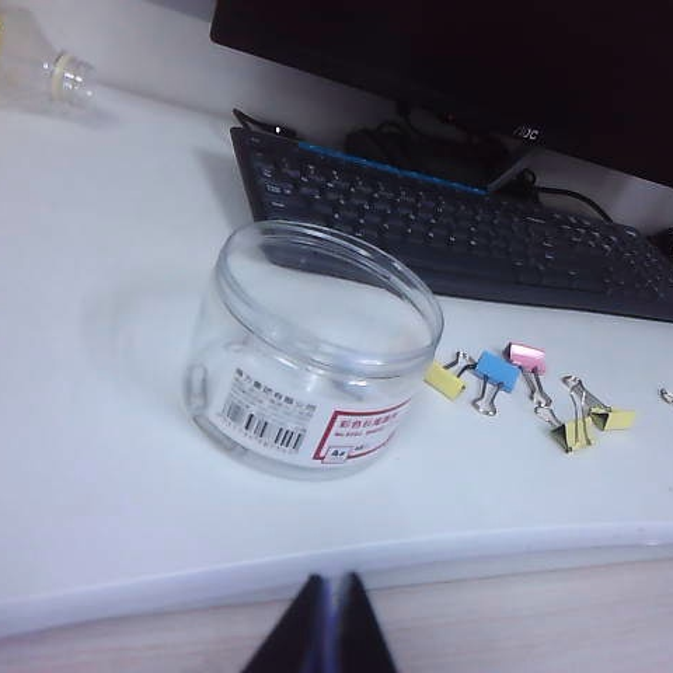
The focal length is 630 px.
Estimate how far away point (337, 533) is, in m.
0.25
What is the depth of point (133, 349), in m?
0.28
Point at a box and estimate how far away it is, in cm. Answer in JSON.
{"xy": [310, 351], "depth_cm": 22.4}
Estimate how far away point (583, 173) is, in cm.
75.0
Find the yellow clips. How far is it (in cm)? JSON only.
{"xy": [575, 431], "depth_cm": 36.2}
